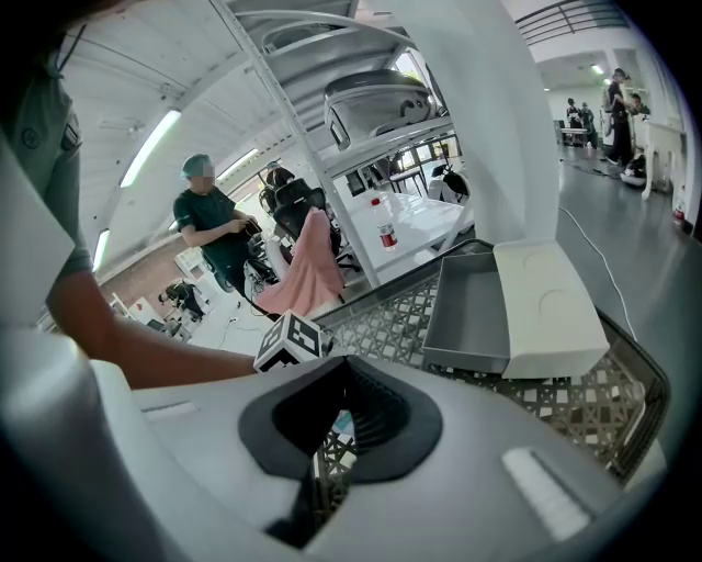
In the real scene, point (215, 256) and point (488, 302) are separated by 148.8cm, point to point.
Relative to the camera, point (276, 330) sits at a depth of 19.5cm.
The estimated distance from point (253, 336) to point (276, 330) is 207.5cm.
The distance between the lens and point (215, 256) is 103.1cm.
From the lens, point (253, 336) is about 183.2cm away.
